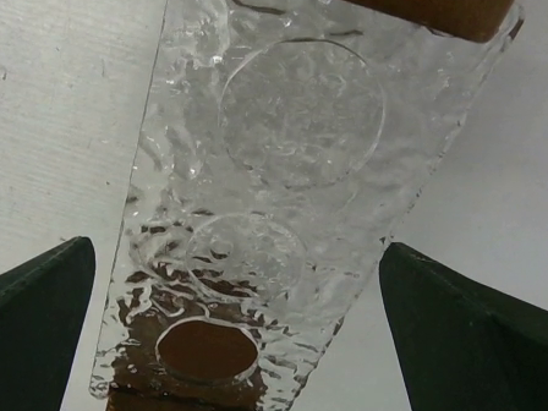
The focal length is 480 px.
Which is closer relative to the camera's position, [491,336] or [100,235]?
[491,336]

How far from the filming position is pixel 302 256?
0.141 m

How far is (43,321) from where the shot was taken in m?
0.108

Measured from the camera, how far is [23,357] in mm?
99

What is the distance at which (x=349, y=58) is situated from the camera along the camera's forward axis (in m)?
0.107

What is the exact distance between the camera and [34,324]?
10.4 centimetres

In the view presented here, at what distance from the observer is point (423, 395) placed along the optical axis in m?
0.116

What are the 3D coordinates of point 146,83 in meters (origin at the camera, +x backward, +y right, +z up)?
(-0.179, -0.049, 0.046)

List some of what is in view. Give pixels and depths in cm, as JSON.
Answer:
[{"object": "tray", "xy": [278, 143], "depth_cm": 11.9}]

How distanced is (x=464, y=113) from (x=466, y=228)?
11.9cm

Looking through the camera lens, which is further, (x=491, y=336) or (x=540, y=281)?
(x=540, y=281)

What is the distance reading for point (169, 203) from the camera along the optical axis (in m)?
0.129

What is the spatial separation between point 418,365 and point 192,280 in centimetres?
6.7

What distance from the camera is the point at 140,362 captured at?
0.166 metres

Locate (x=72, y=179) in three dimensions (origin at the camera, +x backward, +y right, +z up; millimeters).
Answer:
(-202, -87, 11)

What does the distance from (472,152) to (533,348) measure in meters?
0.140

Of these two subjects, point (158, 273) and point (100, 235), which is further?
point (100, 235)

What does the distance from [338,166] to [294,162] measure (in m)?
0.011
